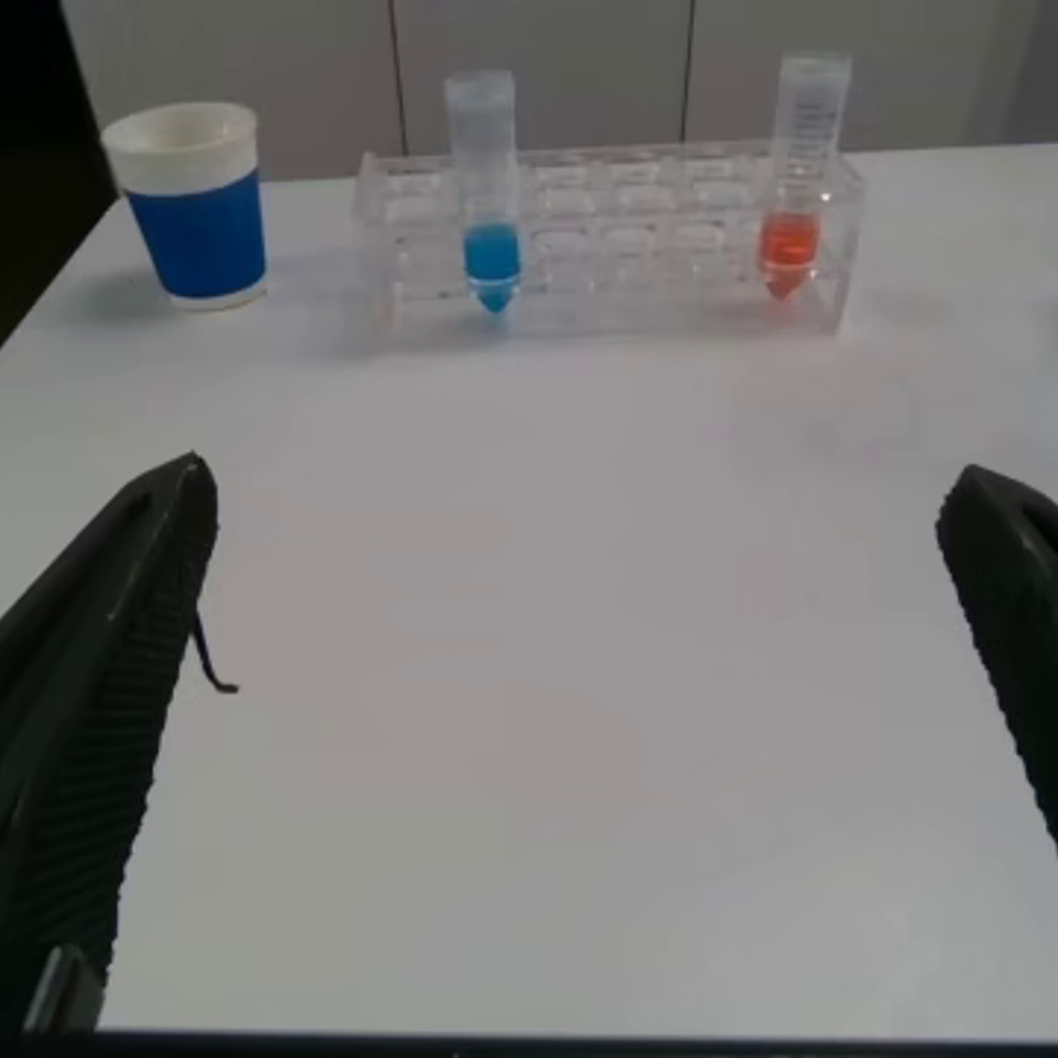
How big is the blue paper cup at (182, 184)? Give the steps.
Real size ≈ 10.7 cm
Edges: (177, 104), (192, 306)
Size in the image = √((192 − 177)² + (306 − 104)²) = 203 px
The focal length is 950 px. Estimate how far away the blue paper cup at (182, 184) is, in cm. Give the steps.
Depth = focal length × real size / size in the image = 950 × 10.7 / 203 = 50.1 cm
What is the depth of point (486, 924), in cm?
25.6
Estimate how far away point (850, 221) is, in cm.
44.6
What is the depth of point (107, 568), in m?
0.093
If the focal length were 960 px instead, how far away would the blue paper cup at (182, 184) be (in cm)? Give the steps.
Depth = focal length × real size / size in the image = 960 × 10.7 / 203 = 50.6 cm
